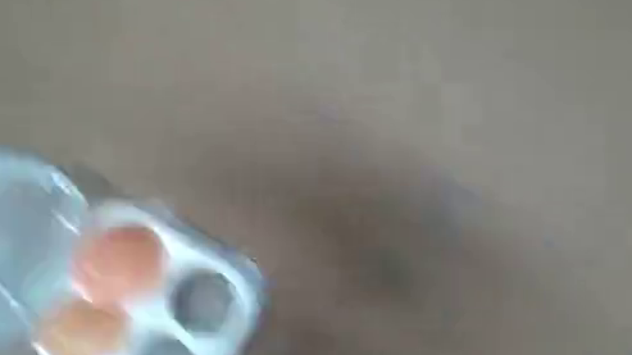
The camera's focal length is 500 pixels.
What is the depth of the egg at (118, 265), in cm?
25.7
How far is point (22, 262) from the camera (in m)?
0.270
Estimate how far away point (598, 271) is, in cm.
27.4
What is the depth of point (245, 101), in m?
0.275
